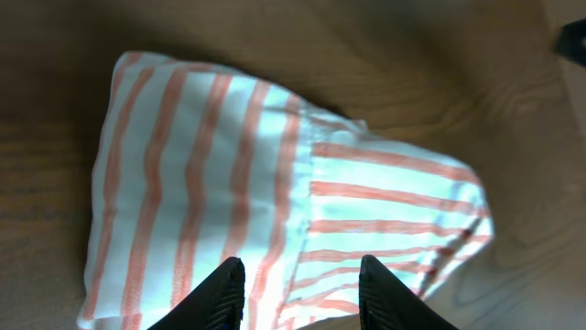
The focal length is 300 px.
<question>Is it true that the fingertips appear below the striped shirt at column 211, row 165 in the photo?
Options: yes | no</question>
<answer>yes</answer>
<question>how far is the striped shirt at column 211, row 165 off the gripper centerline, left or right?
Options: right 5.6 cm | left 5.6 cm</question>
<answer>left 5.6 cm</answer>
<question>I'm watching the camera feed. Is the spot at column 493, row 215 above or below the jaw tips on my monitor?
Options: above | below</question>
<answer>above</answer>
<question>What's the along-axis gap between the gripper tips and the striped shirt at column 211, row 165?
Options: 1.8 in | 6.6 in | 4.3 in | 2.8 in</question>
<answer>4.3 in</answer>
